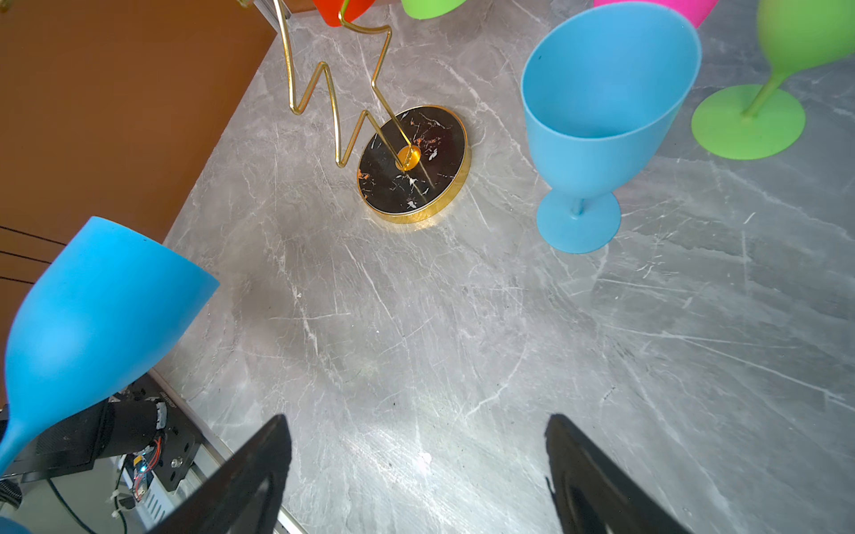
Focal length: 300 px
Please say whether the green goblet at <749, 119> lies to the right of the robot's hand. yep
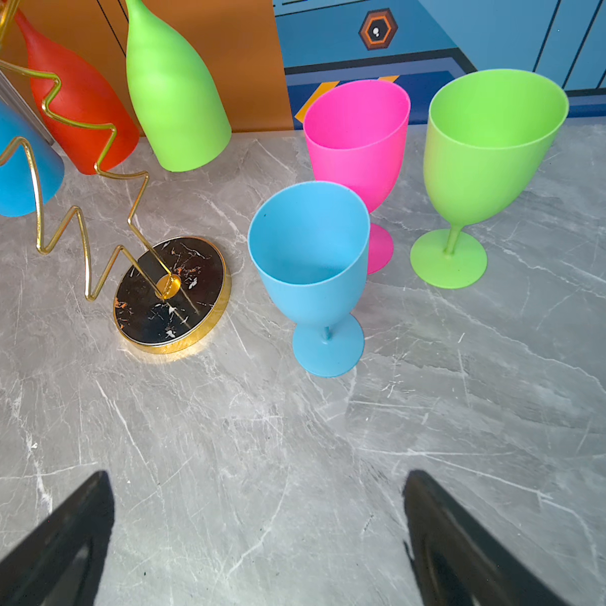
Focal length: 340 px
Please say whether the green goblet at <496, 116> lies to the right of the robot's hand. yep
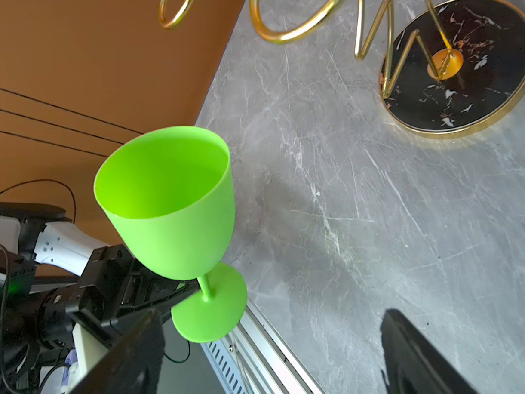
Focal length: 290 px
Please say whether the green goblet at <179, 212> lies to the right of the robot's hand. nope
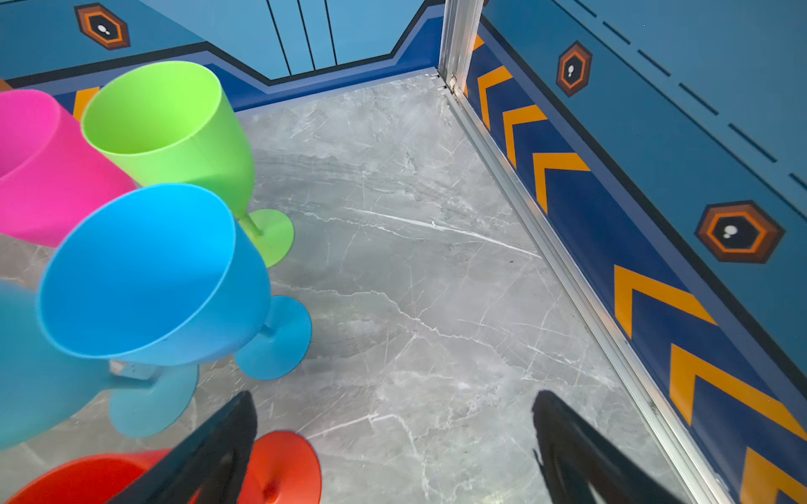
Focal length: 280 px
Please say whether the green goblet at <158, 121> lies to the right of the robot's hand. nope
